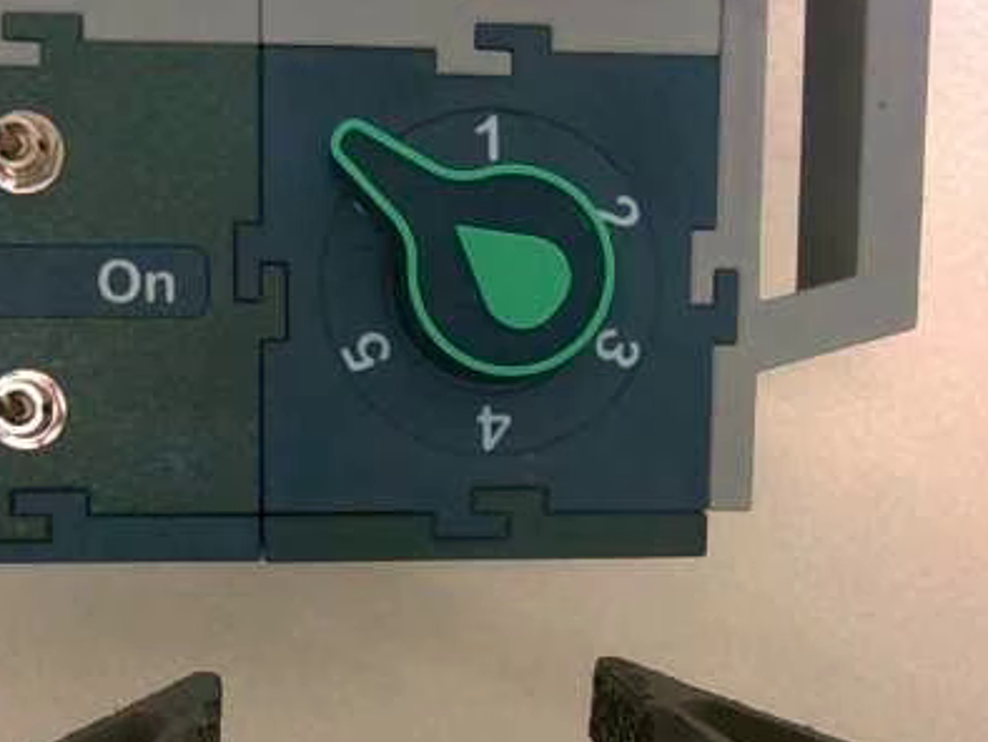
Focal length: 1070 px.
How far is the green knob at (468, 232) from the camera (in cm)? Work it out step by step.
Real size ≈ 3.9 cm
Opposite edges: (436, 352), (487, 166)
Size in pixels = √((487 - 436)² + (352 - 166)²) = 193 px
Depth = focal length × real size / size in pixels = 1070 × 3.9 / 193 = 21.6 cm
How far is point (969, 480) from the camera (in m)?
0.32
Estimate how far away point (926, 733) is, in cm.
33.0
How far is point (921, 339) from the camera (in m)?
0.32
